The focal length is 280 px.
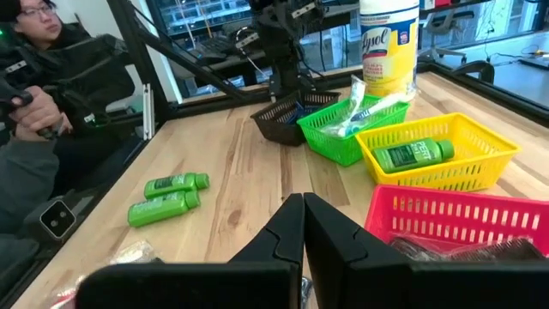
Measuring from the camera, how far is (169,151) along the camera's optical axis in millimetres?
616

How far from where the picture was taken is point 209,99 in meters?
0.818

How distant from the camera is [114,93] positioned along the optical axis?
58.95 inches

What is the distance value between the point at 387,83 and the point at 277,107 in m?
0.234

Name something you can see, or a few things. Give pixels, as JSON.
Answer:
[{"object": "person", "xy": [35, 94]}]

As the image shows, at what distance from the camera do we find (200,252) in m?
0.338

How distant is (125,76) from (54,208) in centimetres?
144.0

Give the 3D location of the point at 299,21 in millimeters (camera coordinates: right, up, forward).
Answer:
(39, 263, 548)

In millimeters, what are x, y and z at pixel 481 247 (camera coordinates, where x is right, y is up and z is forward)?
(179, -83, 243)

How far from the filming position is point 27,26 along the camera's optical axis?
4.122 ft

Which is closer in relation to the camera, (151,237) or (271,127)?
(151,237)

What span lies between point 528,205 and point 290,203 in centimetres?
25.7

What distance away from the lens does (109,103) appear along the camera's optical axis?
57.02 inches

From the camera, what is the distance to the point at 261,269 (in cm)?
3.4

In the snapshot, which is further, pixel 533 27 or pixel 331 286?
pixel 533 27

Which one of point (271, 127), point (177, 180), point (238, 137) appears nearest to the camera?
point (177, 180)

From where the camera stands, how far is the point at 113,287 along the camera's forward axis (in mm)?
34

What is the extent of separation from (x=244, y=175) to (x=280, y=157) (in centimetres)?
7.4
